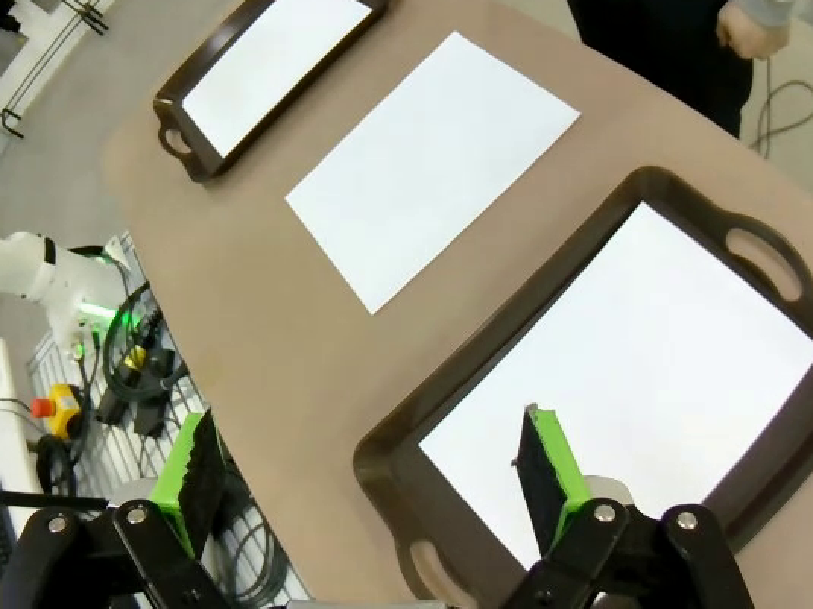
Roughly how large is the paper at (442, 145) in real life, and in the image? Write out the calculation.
True size ≈ 29.4 cm
Edge pixels: (328, 256), (517, 73)
Apparent size = √((517 - 328)² + (256 - 73)²) = 263 px
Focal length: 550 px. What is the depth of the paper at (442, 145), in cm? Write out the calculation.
Depth = focal length · true size / apparent size = 550 · 29.4 / 263 = 61.5 cm
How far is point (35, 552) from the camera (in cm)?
8.1
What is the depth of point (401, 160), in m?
0.605
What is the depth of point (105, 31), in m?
3.576
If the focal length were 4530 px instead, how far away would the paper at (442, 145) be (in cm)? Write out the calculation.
Depth = focal length · true size / apparent size = 4530 · 29.4 / 263 = 506.4 cm
